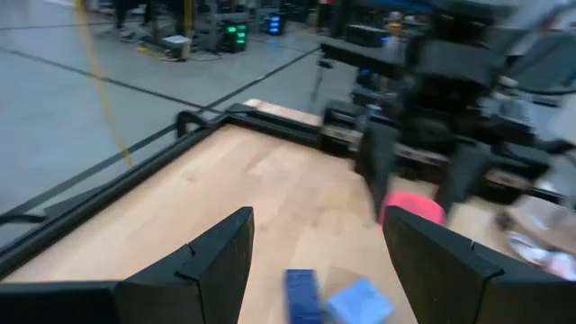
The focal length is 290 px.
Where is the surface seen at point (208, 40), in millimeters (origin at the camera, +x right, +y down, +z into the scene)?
(-1211, -1847, 4284)

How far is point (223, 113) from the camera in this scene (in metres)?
0.65

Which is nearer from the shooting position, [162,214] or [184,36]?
[162,214]

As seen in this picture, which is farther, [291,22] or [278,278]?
[291,22]

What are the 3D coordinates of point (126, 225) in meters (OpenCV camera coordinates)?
(-0.207, 0.076, 0.365)

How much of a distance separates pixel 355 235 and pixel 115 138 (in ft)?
6.97

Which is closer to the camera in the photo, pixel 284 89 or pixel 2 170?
pixel 2 170

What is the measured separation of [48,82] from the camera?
2.64m

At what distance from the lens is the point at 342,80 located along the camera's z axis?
3922 mm

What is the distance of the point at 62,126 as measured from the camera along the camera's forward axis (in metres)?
2.06

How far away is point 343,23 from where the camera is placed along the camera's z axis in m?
0.99

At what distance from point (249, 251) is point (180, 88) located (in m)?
3.22

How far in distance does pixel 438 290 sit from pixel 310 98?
3.35 metres

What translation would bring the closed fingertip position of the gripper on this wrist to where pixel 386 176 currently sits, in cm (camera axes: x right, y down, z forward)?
(6.4, -1.0, 11.4)

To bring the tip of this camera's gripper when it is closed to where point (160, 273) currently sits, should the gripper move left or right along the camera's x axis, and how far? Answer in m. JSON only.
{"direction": "left", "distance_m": 0.037}

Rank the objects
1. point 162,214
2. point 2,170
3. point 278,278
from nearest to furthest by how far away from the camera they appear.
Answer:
point 278,278, point 162,214, point 2,170

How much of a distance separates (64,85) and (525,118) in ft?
10.94

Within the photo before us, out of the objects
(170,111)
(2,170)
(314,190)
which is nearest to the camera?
(314,190)

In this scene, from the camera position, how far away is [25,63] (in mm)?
2927

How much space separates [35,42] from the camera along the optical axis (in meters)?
3.50

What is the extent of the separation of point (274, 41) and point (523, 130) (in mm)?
5508

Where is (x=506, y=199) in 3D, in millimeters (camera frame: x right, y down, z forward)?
(190, 30, 254)

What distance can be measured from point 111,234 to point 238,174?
0.20 meters

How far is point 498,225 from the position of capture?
0.48m

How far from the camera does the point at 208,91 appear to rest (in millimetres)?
3050

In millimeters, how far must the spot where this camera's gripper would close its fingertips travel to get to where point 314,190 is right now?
381

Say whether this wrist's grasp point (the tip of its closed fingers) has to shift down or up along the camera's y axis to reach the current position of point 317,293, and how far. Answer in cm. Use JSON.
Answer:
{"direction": "down", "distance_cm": 11.6}
